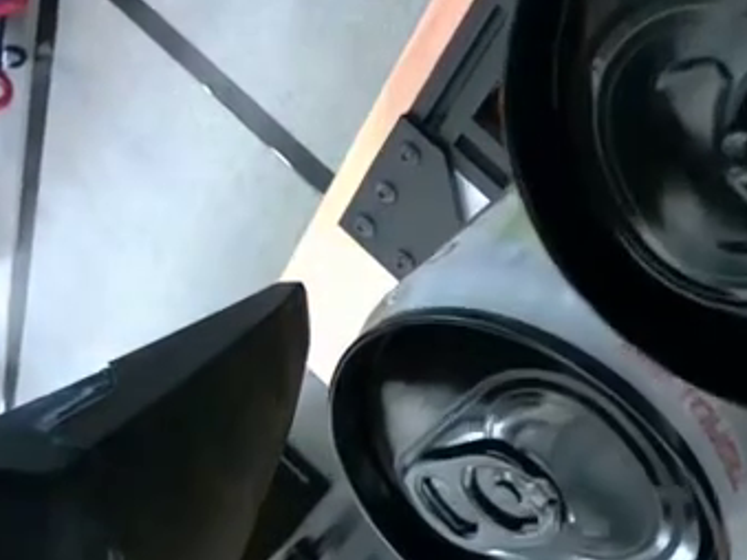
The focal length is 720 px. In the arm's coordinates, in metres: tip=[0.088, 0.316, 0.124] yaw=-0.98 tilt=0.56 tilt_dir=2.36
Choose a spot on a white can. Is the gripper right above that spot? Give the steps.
White can: pixel (523, 472)
Spot straight below the gripper: (541, 325)
Offset right in the image ≈ 0.009 m (measured in the arm's xy plane; from this camera angle, the point appears left of the landing spot)
Offset up in the image ≈ -0.007 m
Image right, in the arm's axes = (cos(yaw), sin(yaw)) = (cos(-0.98), sin(-0.98)) = (0.557, -0.830)
Image up, in the arm's axes = (-sin(yaw), cos(yaw)) = (0.830, 0.557)
Move = offset right × image right + offset up × image up = 0.009 × (0.557, -0.830) + (-0.007) × (0.830, 0.557) = (-0.001, -0.011) m
Goal = tip + move = (0.088, 0.316) + (-0.001, -0.011) = (0.087, 0.305) m
Length of the move = √((-0.001)² + (-0.011)²) = 0.011 m
Lined up (within 0.02 m)? 0.011 < 0.02, so yes
